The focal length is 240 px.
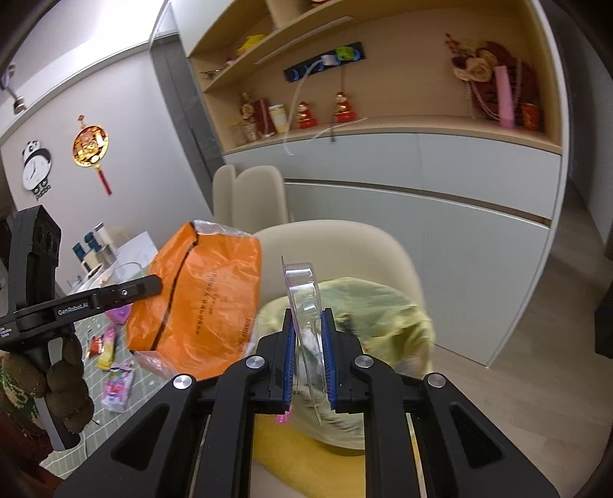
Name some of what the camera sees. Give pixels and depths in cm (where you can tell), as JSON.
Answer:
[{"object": "cream chair", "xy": [337, 245], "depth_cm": 38.0}, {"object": "yellow trash bag", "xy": [383, 313], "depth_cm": 31.4}, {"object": "pink card", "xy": [117, 388]}]

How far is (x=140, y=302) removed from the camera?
0.176 m

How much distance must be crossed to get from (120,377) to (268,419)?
351 mm

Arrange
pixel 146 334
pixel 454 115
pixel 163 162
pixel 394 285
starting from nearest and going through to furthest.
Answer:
pixel 146 334 < pixel 394 285 < pixel 454 115 < pixel 163 162

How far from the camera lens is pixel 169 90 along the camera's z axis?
4.500 feet

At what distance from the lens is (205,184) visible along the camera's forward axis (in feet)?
6.360

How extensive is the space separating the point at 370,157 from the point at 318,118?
0.542 m

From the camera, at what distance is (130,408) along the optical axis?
284 millimetres

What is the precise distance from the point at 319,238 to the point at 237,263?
20.3 cm

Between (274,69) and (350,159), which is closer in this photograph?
(350,159)

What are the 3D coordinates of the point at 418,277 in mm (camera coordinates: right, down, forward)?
(429, 76, 838)

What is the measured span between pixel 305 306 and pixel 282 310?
0.785 ft

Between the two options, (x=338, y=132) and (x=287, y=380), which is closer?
(x=287, y=380)

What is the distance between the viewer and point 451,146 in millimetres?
485

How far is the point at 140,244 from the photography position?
1.035 m

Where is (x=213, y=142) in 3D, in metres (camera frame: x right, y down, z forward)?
(-0.643, -0.793, 1.409)

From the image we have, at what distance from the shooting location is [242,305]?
0.646 feet

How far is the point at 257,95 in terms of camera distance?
4.005ft
